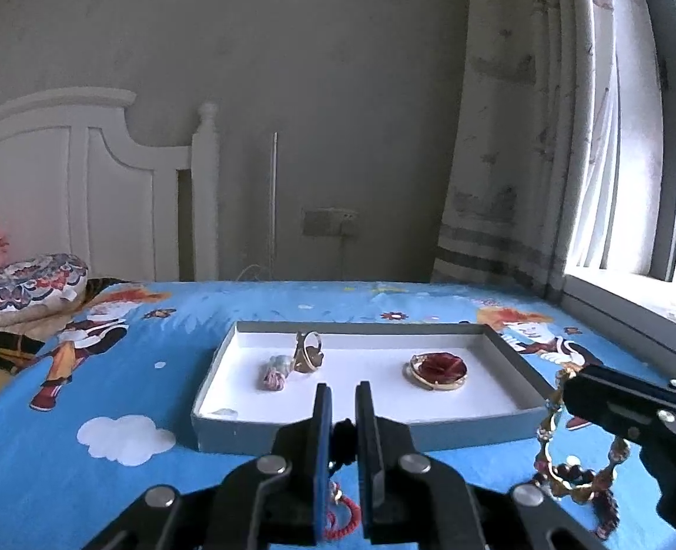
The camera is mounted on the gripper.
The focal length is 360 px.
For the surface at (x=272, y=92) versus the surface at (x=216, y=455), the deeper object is the surface at (x=272, y=92).
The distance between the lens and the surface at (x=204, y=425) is 0.219 m.
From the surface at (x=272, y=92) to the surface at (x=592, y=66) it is 0.845 m.
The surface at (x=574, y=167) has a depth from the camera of 0.550 m.
